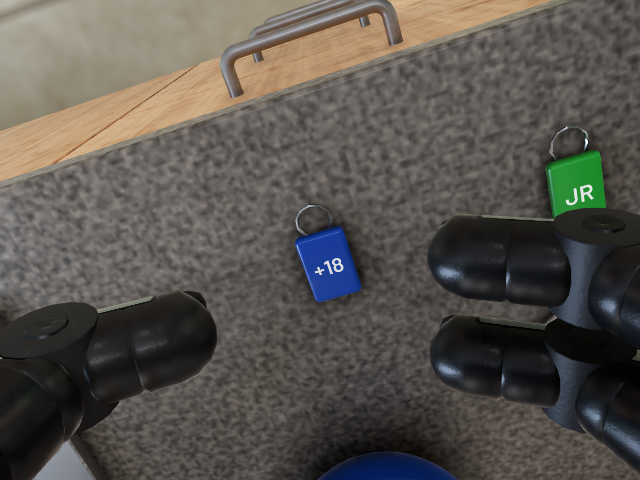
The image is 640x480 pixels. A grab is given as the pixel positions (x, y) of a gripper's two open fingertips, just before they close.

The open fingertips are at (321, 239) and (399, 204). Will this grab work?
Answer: No

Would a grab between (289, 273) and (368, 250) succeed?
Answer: Yes

